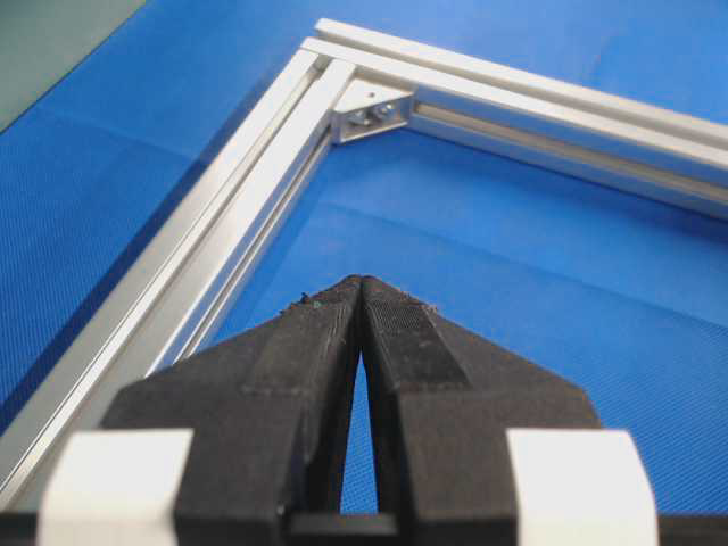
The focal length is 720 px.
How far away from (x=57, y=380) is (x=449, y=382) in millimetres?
175

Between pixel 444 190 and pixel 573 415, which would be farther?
pixel 444 190

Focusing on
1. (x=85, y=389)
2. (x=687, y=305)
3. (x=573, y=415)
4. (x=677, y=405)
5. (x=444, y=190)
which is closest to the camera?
(x=573, y=415)

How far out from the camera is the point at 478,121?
0.340 meters

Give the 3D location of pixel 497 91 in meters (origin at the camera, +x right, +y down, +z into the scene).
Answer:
(0.067, -0.081, 0.331)

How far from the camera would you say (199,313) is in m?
0.248

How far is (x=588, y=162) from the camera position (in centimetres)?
32.8

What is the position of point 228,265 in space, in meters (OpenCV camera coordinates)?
(-0.044, -0.001, 0.260)

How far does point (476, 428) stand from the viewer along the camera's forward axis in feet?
0.225

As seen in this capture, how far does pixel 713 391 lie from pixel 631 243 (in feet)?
0.240

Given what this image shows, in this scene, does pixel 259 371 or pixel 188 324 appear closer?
pixel 259 371

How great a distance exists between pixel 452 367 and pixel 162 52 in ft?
1.101

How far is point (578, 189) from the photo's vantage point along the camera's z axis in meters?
0.331

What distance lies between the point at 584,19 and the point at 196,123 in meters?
0.236

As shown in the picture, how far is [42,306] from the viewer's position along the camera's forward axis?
0.271 meters

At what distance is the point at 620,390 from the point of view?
0.264 m

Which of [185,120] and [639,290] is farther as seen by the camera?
[185,120]

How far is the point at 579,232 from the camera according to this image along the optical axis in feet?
1.030

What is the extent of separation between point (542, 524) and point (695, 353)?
24.6 cm

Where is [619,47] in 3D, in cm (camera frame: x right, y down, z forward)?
(15.1, -12.4, 40.6)

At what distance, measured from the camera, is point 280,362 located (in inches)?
3.45

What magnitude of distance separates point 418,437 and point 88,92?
0.331 meters

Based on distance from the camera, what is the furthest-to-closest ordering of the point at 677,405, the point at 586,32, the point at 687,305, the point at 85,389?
the point at 586,32, the point at 687,305, the point at 677,405, the point at 85,389
